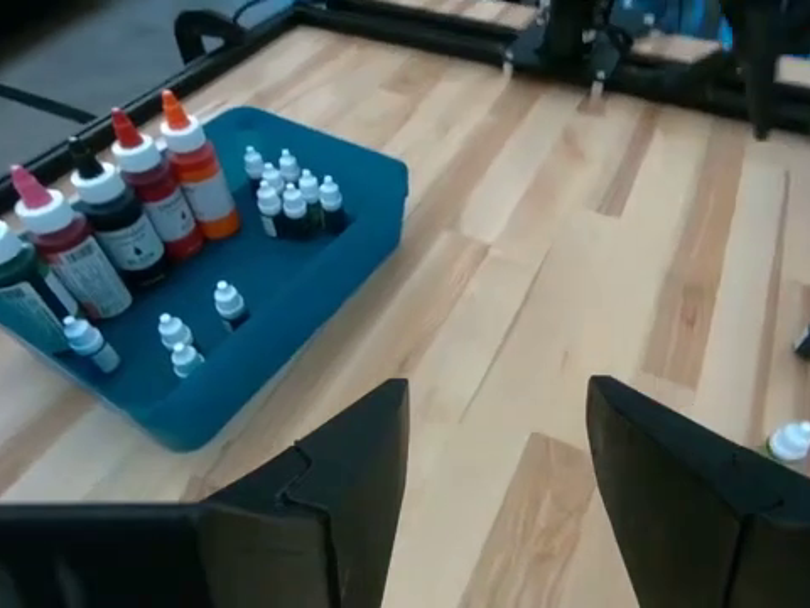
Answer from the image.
### What does the orange bottle at (191, 154) measure across? [centimeters] Reply in plain English.
The real width of the orange bottle at (191, 154) is roughly 3.1 centimeters.

### wondering how long the orange bottle at (191, 154) is
[centimeters] Reply in plain English.
The longest visible dimension of the orange bottle at (191, 154) is 11.8 centimeters.

